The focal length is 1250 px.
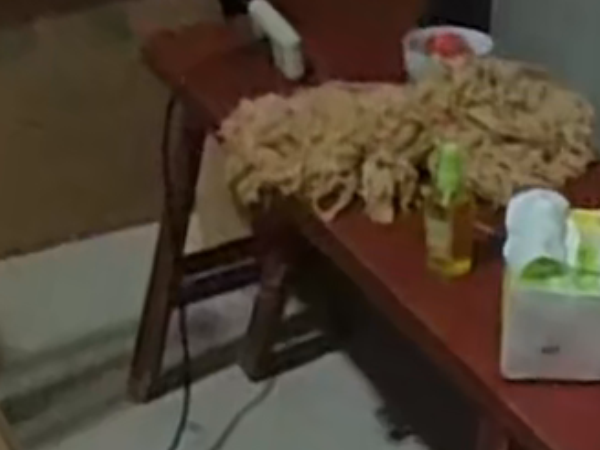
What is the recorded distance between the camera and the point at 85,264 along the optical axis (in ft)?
6.58

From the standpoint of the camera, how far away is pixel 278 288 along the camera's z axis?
1739 mm

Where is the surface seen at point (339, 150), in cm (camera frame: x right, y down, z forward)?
(3.9, -7.3, 123.4)

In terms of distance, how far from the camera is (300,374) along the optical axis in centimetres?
175.0

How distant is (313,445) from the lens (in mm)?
1592

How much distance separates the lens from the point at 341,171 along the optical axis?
1.22 m

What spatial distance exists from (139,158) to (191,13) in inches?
10.27

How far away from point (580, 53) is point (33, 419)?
2.833 feet

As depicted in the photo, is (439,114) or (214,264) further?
(214,264)

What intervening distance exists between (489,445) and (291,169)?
0.38 m

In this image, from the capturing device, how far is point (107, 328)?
1963mm

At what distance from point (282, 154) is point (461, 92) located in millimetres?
194

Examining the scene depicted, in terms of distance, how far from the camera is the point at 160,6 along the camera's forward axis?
2.17 m

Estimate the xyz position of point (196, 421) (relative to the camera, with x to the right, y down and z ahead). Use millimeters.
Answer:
(-132, 254, 1635)

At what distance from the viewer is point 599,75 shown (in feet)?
4.97

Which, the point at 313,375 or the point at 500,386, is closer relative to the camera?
the point at 500,386

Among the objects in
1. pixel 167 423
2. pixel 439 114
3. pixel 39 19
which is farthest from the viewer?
pixel 39 19

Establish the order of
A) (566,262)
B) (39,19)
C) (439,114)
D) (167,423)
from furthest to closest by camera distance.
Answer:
(39,19) → (167,423) → (439,114) → (566,262)

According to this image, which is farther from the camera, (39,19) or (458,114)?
(39,19)

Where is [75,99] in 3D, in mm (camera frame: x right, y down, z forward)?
(-358, -201, 2103)

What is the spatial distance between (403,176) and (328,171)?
0.07m

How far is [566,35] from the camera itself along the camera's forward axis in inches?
61.26

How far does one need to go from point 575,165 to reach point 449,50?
0.23 meters
